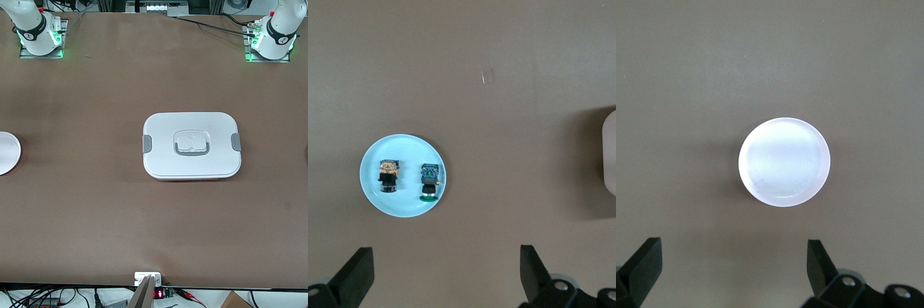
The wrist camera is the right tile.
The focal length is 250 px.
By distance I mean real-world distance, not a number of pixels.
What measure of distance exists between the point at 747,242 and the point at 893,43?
505 millimetres

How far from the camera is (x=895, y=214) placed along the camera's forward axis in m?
0.562

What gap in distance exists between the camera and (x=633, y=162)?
501 mm

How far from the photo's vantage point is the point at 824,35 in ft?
1.588

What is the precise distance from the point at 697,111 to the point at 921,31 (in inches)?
18.17

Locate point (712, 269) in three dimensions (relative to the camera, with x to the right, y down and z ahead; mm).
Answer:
(-131, 263, 556)

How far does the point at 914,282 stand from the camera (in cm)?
59.6

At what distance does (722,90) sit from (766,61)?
10.3cm

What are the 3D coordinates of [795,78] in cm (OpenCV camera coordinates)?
(4.9, -14.9, 49.5)

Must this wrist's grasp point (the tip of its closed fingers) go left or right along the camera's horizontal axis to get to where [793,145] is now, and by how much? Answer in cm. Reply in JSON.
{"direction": "right", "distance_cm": 7.1}

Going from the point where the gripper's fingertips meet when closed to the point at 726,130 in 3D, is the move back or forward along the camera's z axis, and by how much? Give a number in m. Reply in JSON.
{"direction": "forward", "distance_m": 0.341}

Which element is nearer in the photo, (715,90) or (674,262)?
(715,90)

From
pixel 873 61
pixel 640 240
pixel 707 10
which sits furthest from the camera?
pixel 640 240

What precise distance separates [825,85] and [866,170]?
201 millimetres

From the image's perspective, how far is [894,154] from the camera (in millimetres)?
537

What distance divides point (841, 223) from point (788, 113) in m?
0.268

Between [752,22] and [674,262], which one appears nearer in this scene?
[752,22]

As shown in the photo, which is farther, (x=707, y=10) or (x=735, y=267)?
(x=735, y=267)

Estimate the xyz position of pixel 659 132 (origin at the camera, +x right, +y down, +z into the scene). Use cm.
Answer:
(-22.7, -4.4, 49.4)

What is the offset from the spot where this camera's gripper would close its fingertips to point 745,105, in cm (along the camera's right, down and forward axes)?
(-2.8, -15.8, 33.4)

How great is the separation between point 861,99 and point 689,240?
1.550 feet

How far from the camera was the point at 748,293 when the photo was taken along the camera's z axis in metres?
0.573

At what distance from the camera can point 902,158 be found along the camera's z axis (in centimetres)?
54.0

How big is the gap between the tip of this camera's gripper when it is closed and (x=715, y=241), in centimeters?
41.8

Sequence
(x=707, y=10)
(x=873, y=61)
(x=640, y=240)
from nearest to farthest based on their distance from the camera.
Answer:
(x=707, y=10) → (x=873, y=61) → (x=640, y=240)

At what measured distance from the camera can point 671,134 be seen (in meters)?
0.496

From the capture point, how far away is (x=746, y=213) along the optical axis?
538 mm
